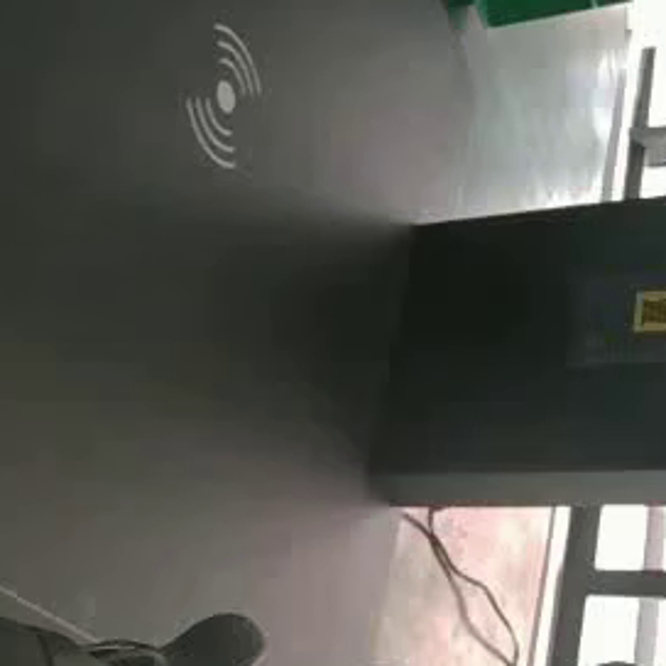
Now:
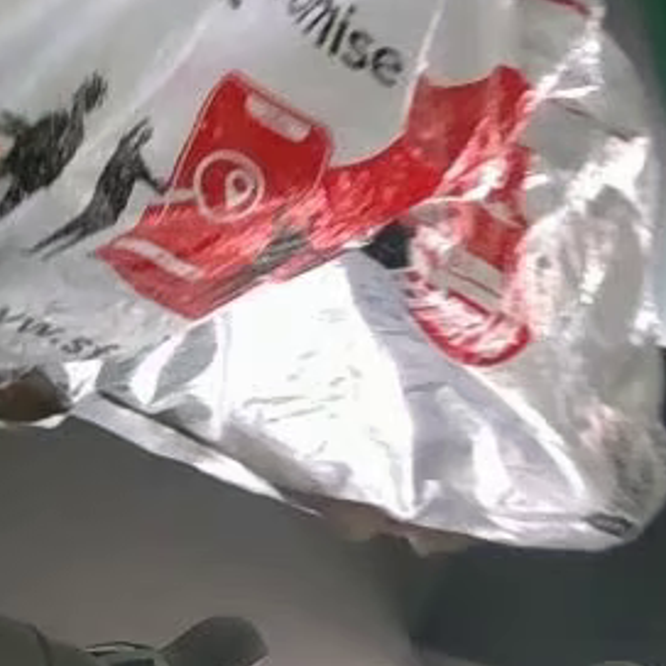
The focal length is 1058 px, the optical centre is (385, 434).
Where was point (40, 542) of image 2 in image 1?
[136, 432]
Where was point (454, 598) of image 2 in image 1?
[389, 435]
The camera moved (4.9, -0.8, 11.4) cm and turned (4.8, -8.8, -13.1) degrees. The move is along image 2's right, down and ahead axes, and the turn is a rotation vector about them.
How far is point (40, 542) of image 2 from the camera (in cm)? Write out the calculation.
Same point in image 1: (136, 432)
Lens distortion: small
With the camera's turn undone = (136, 432) rotated by (-4.8, 8.8, 13.1) degrees = (298, 482)
Parallax in x = 298 - 40 = 258 px
Pixels from centre = 298 - 385 = -87 px
Depth = (focal length × move right - pixels from centre × move ahead) / parallax = (1058 × 4.9 - (-87) × 11.4) / 258 = (5184.2 - (-991.8)) / 258 = 6176 / 258 = 23.9 cm
